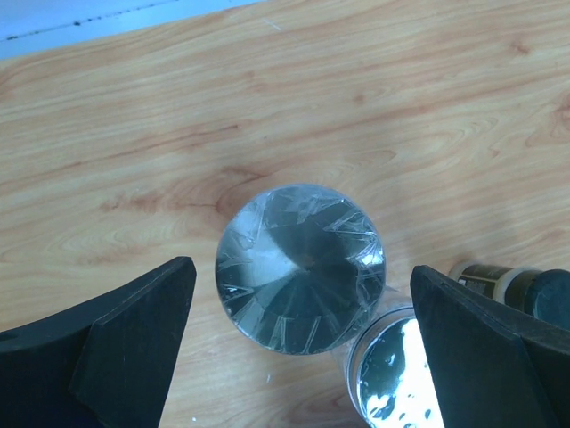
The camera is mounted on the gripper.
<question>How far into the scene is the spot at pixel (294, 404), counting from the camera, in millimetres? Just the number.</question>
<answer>300</answer>
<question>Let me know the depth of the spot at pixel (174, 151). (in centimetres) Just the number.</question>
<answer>30.7</answer>
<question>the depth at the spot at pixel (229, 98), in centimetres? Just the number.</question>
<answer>31.0</answer>
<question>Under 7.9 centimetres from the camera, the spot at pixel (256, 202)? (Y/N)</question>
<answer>N</answer>
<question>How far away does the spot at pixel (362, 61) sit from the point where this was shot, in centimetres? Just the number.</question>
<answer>31.5</answer>
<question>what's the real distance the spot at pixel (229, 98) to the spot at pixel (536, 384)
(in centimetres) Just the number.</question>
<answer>28.8</answer>
